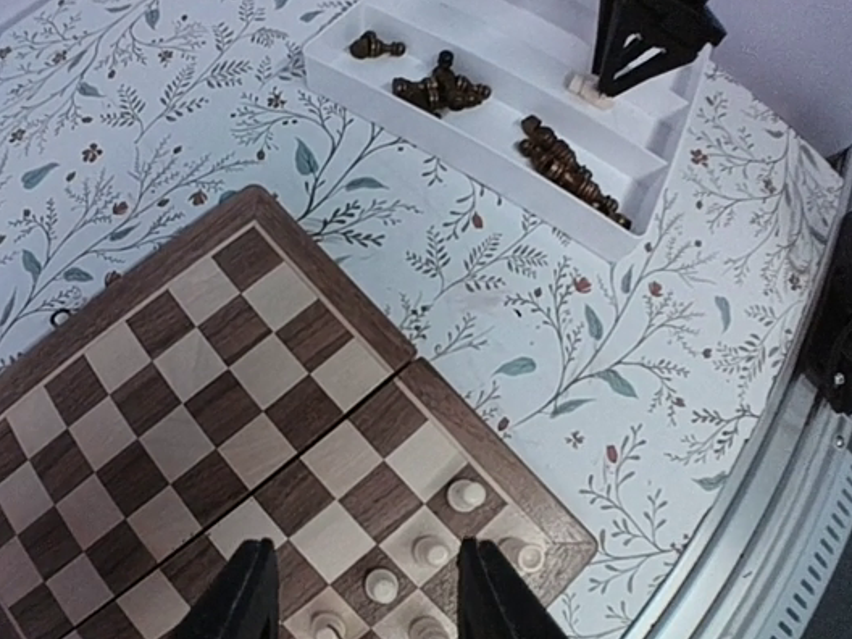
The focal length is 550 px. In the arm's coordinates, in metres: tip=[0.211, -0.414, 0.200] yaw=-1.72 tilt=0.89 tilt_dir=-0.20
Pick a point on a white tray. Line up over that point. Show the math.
White tray: at (520, 34)
Spot straight below the gripper: (347, 542)
Offset right in the image ≈ 0.140 m
Offset up in the image ≈ 0.378 m
Image right, in the arm's axes = (cos(yaw), sin(yaw)) = (cos(-1.72), sin(-1.72)) = (-0.149, -0.989)
Image up, in the arm's axes = (-sin(yaw), cos(yaw)) = (0.989, -0.149)
Move = offset right × image right + offset up × image up = 0.140 × (-0.149, -0.989) + 0.378 × (0.989, -0.149) = (0.353, -0.195) m
New position = tip + move = (0.211, -0.414) + (0.353, -0.195) = (0.564, -0.609) m
Length of the move = √(0.353² + (-0.195)²) = 0.403 m
Already lined up (within 0.02 m)? 0.403 ≥ 0.02, so no
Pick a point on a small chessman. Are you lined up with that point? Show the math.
Small chessman: at (552, 157)
Spot straight below the gripper: (347, 542)
Offset right in the image ≈ 0.138 m
Offset up in the image ≈ 0.238 m
Image right, in the arm's axes = (cos(yaw), sin(yaw)) = (cos(-1.72), sin(-1.72)) = (-0.149, -0.989)
Image up, in the arm's axes = (-sin(yaw), cos(yaw)) = (0.989, -0.149)
Move = offset right × image right + offset up × image up = 0.138 × (-0.149, -0.989) + 0.238 × (0.989, -0.149) = (0.215, -0.172) m
New position = tip + move = (0.211, -0.414) + (0.215, -0.172) = (0.426, -0.586) m
Length of the move = √(0.215² + (-0.172)²) = 0.275 m
Lined up (within 0.02 m)? 0.275 ≥ 0.02, so no
